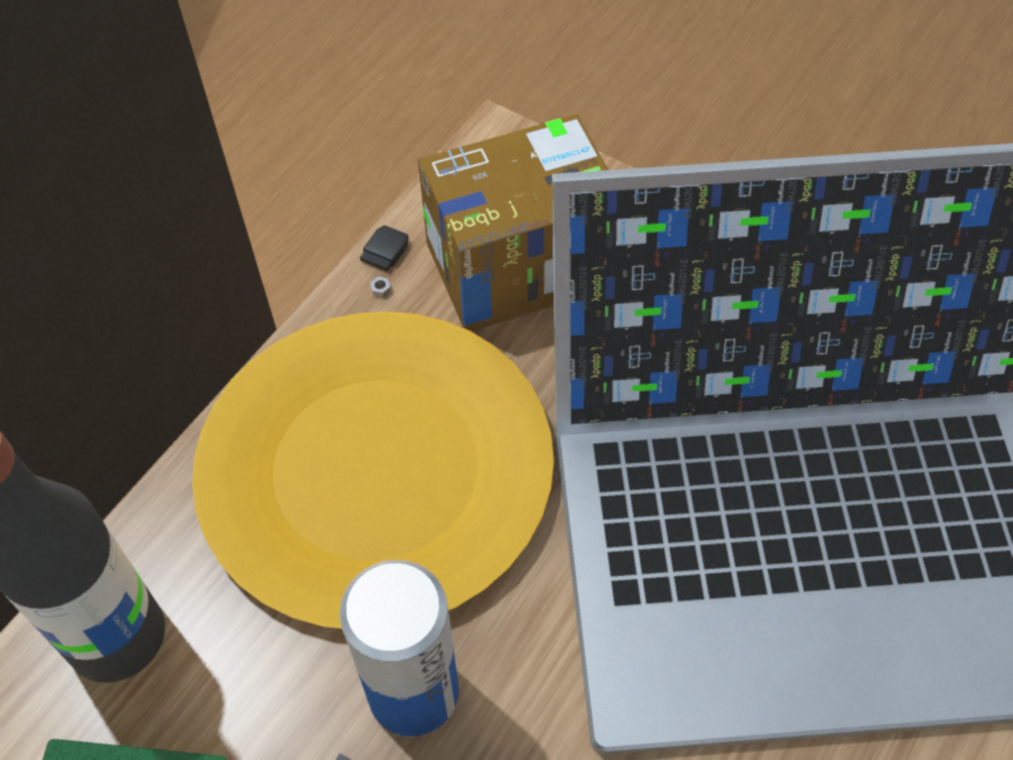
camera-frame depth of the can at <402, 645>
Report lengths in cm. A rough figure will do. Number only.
59
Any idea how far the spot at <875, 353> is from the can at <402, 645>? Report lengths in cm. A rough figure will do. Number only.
36
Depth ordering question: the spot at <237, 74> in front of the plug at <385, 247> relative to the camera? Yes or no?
no
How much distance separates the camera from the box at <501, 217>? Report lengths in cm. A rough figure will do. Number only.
78
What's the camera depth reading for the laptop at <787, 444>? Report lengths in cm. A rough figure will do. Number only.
78
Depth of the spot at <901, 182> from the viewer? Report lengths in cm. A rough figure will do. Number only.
68
